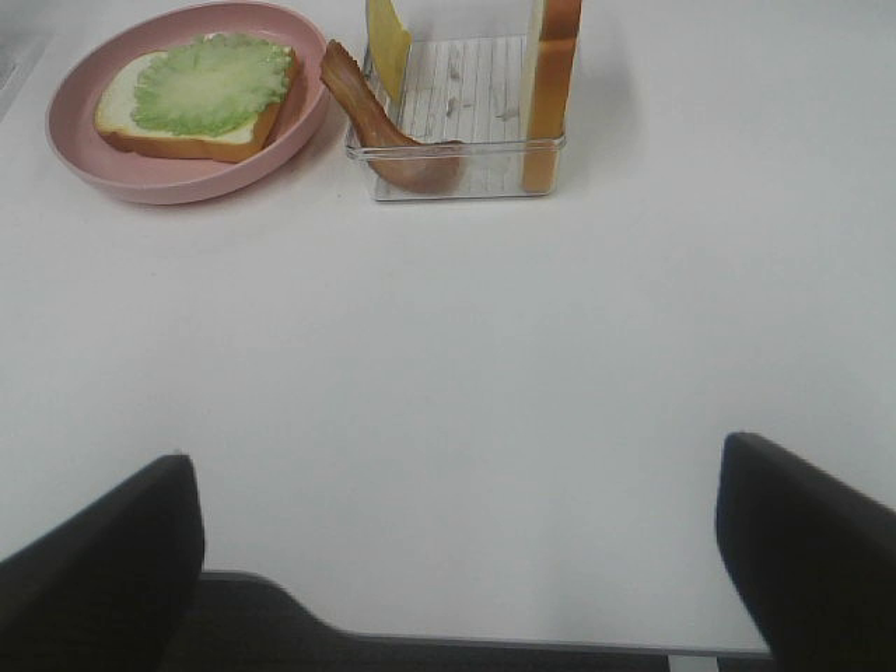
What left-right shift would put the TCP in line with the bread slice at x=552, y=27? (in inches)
Probably 2.3in to the right.

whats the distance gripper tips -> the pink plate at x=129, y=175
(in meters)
Roughly 0.447m.

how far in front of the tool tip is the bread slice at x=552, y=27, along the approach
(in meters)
0.280m or so.

